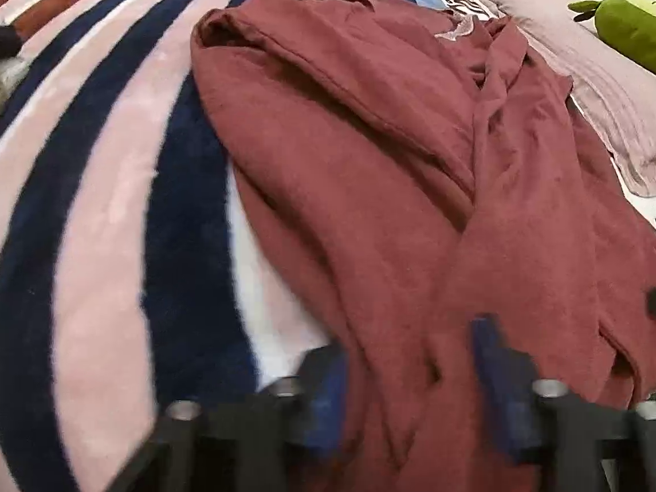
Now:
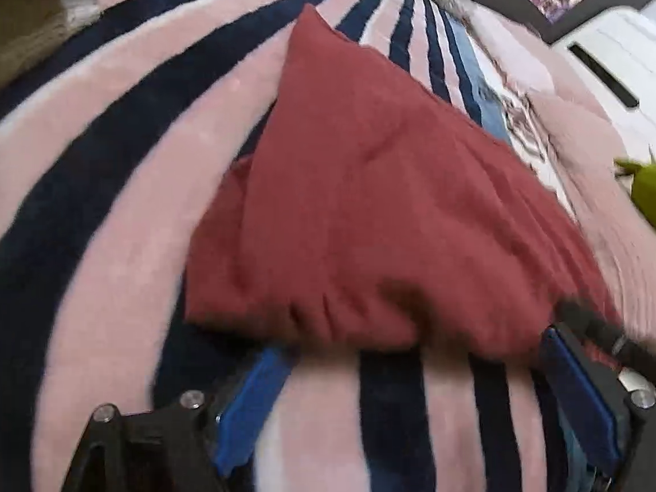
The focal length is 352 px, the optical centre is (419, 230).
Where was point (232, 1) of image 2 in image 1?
[139, 2]
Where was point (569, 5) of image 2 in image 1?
out of view
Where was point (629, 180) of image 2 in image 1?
[590, 21]
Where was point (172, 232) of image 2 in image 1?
[134, 177]
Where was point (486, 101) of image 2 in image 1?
out of view
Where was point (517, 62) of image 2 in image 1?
out of view
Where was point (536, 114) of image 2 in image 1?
out of view
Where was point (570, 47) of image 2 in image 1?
out of view
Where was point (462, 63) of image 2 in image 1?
out of view
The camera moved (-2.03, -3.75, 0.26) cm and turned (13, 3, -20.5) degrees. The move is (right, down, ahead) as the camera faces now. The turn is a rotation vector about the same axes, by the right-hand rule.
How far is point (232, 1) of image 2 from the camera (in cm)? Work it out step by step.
In image 1: (139, 2)
Lens distortion: too large to triangulate
Depth ≈ 21.1 cm
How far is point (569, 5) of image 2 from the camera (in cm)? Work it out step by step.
In image 1: out of view, so can't triangulate
Depth ≈ 124.3 cm
